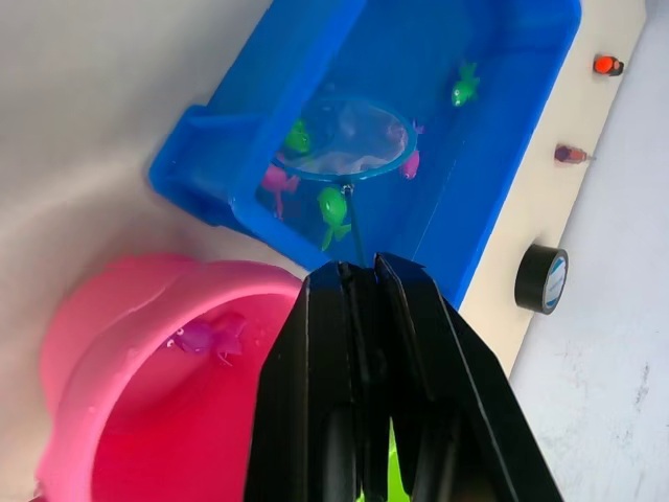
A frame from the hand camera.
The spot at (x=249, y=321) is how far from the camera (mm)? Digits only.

204

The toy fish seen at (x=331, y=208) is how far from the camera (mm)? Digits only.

229

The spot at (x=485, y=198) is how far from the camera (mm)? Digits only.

278

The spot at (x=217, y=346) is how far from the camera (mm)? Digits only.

207

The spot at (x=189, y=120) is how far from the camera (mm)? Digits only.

184

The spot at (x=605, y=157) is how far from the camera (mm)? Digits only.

646

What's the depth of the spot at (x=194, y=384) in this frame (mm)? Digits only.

207

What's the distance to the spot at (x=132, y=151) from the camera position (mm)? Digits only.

177

